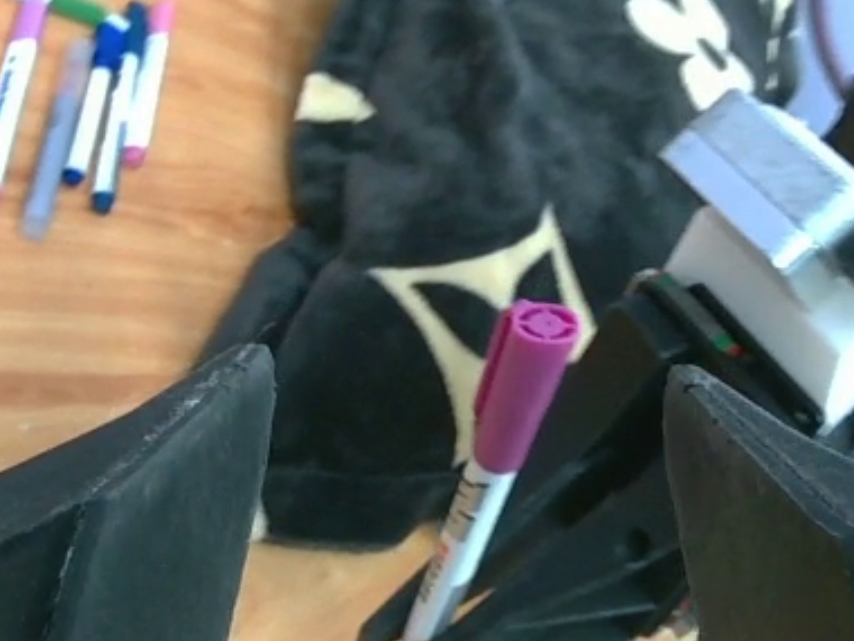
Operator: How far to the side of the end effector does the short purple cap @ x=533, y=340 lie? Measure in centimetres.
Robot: right by 1.1 centimeters
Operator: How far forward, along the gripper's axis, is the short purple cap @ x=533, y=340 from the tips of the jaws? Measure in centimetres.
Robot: 0.5 centimeters
